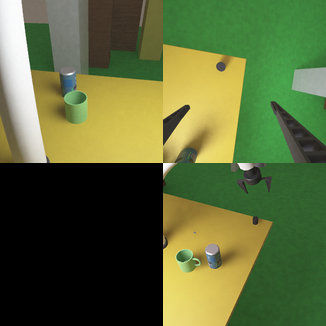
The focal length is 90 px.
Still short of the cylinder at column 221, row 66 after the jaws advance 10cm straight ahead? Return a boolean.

True

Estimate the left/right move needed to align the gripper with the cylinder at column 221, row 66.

Left by 6.2cm

